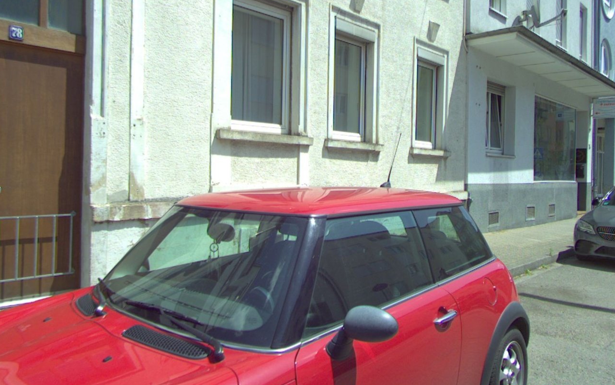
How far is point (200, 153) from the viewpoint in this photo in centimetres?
559

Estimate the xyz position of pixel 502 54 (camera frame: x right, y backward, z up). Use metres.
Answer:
(4.53, -11.44, 3.12)

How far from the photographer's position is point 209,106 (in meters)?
5.65

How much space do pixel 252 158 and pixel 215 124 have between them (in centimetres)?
70

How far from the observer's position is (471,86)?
10.5 m

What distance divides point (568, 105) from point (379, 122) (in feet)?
41.4

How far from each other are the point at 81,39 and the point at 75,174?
1.31 m

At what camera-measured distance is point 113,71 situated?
4.71 metres

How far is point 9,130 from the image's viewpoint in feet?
13.7

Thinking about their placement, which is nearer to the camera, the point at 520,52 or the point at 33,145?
the point at 33,145

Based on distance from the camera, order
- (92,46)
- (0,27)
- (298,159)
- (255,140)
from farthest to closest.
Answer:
(298,159), (255,140), (92,46), (0,27)

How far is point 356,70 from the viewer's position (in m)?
8.38

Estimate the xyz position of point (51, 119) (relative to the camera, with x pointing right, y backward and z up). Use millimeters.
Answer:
(-2527, -4458, 692)

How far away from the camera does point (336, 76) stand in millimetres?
8407

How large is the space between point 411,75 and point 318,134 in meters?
2.75

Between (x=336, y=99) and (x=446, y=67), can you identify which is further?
(x=446, y=67)

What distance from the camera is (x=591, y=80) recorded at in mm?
14680

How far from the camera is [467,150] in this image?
10.5 metres

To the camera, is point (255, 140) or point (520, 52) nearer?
point (255, 140)

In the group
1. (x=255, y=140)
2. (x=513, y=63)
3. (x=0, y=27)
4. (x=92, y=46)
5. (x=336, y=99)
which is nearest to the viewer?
(x=0, y=27)

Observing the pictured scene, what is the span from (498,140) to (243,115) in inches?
321

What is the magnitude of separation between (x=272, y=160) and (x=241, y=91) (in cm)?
116

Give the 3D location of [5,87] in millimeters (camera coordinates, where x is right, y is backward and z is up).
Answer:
(-2792, -4144, 928)
